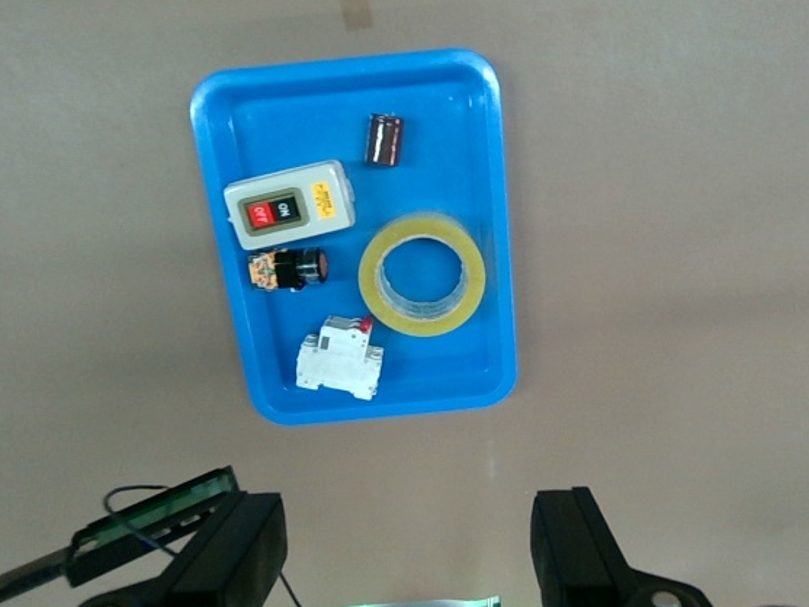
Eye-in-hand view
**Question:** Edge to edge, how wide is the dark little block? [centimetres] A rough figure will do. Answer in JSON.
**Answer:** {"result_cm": 3}

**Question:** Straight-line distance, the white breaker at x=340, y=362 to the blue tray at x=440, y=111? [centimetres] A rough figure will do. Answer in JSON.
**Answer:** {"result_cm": 25}

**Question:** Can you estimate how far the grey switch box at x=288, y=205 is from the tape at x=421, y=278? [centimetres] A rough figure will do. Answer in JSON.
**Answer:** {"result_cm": 15}

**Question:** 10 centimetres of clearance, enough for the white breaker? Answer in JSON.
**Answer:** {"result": true}

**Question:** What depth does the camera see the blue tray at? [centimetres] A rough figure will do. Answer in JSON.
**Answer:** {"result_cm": 51}

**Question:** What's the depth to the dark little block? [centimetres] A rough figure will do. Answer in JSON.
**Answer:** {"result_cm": 49}

